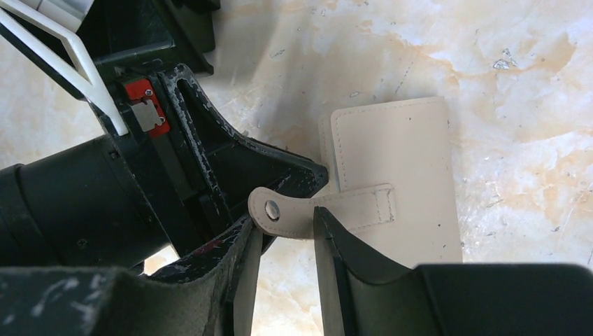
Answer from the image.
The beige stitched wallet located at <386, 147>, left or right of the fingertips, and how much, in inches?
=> That's 2.0 in to the right.
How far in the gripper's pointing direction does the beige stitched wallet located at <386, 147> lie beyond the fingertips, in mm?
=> Approx. 29 mm.
